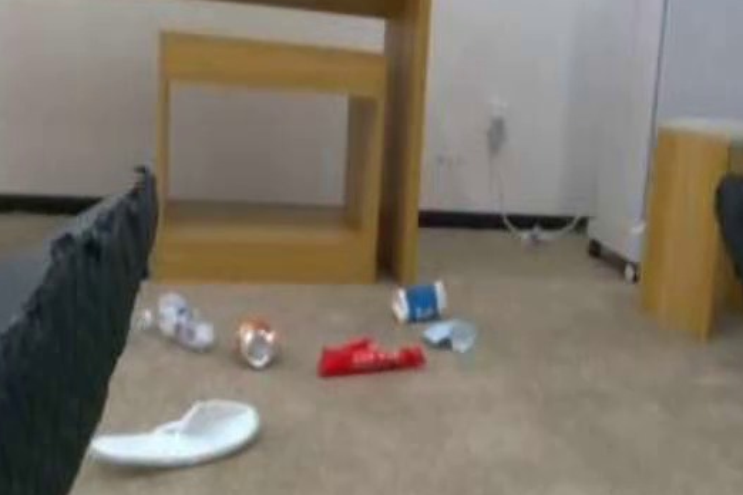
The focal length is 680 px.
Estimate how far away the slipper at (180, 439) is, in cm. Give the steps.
Real span ≈ 22.6 cm
Opposite edges: (115, 463), (257, 413)
Apparent span = √((257 − 115)² + (463 − 413)²) = 151 px
Distance from the camera = focal length × real span / apparent span = 680 × 22.6 / 151 = 101.8 cm
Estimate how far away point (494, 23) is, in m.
2.50
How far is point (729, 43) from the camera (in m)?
2.08
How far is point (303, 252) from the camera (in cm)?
180.0
